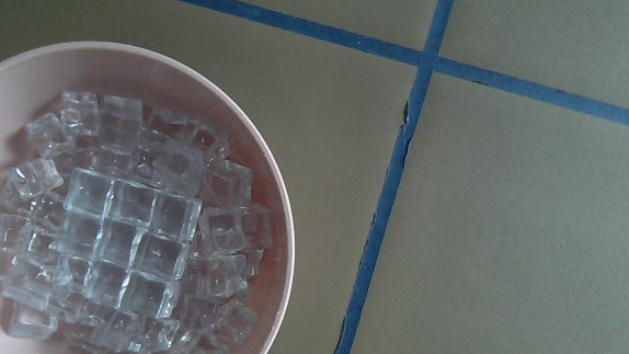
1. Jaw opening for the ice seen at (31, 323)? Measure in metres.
0.02 m
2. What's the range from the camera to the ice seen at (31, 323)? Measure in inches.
12 in
